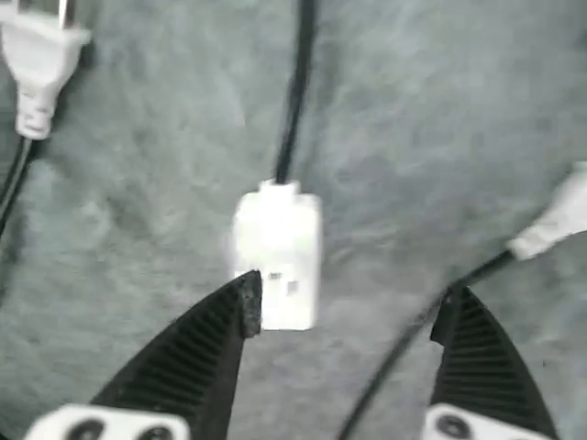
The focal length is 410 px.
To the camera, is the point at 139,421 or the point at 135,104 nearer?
the point at 139,421

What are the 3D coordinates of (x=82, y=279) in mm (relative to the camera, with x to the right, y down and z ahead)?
(-88, 23, 166)

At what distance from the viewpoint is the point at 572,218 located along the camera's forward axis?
149 mm

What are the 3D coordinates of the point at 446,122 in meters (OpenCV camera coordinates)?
(0.050, -0.034, 0.144)

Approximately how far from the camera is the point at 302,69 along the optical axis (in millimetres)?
134

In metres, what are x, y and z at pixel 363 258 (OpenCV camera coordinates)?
(0.024, 0.015, 0.166)

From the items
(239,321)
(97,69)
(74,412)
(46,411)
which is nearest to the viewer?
(74,412)

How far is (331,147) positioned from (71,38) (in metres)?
0.09

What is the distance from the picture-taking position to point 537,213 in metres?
0.16

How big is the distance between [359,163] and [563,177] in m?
0.08

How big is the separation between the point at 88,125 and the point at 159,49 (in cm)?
3.6

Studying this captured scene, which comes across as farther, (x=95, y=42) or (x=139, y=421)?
(x=95, y=42)

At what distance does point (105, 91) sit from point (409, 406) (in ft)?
0.61

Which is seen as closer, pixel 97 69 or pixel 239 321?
pixel 239 321

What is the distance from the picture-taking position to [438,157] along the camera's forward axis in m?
0.15

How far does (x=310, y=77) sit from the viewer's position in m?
0.14

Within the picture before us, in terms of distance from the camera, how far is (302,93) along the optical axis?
0.14 m

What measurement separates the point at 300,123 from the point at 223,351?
0.08m

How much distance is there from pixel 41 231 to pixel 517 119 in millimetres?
178

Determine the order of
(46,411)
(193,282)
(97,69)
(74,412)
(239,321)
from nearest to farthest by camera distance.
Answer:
(74,412) < (239,321) < (97,69) < (193,282) < (46,411)

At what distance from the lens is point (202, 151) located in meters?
0.15

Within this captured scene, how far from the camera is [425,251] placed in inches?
6.49

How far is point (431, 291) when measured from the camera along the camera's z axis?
0.565 feet
